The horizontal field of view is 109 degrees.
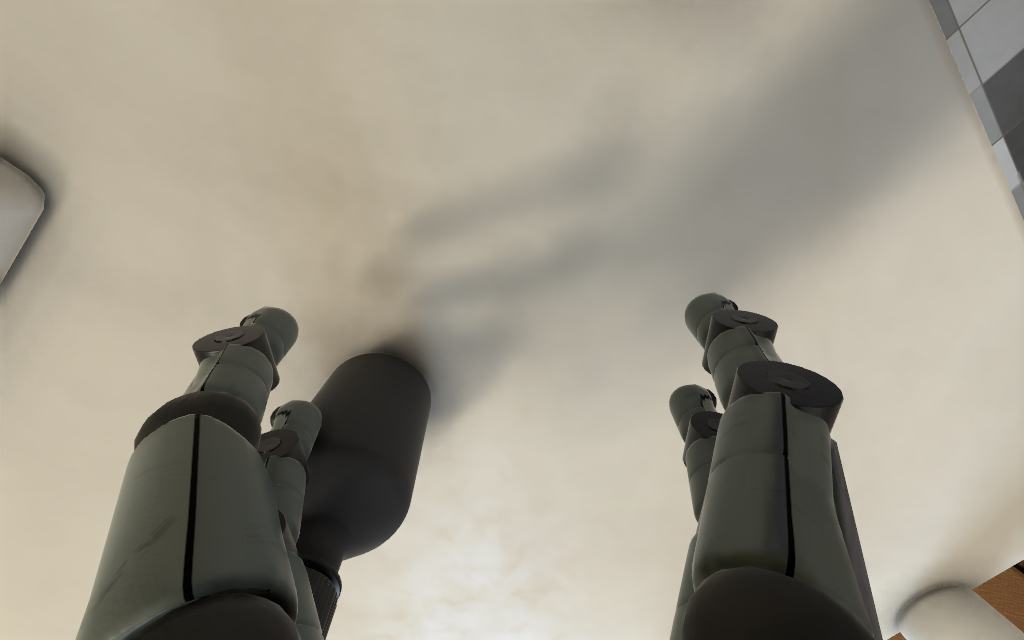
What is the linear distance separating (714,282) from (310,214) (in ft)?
0.726

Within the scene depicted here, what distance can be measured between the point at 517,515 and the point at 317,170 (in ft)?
0.816

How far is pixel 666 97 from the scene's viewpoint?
0.179 m

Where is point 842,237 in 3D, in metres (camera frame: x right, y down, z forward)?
(0.189, -0.047, 0.212)

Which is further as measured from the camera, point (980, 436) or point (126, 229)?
point (980, 436)

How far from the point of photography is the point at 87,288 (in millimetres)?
187

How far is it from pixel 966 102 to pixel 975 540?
0.369 m

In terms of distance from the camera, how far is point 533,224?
0.640ft

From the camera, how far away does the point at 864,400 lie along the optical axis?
0.256m

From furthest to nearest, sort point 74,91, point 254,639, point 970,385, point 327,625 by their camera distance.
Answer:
point 970,385, point 74,91, point 327,625, point 254,639

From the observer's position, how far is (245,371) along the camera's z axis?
0.284 feet

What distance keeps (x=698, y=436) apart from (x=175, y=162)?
24.6cm

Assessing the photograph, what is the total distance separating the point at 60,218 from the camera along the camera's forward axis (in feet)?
0.575

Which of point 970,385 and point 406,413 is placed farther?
point 970,385

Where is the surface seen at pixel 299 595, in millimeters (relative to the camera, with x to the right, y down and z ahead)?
(-44, 57, 76)

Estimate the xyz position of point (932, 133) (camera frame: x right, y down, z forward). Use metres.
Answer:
(0.221, -0.098, 0.196)

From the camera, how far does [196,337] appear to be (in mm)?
201

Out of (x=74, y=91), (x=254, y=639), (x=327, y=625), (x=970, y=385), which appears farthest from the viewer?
(x=970, y=385)

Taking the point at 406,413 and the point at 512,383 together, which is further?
the point at 512,383

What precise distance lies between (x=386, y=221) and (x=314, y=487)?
12.3cm

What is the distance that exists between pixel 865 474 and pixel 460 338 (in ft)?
1.059

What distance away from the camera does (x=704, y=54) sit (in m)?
0.174

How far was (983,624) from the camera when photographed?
1.014 ft
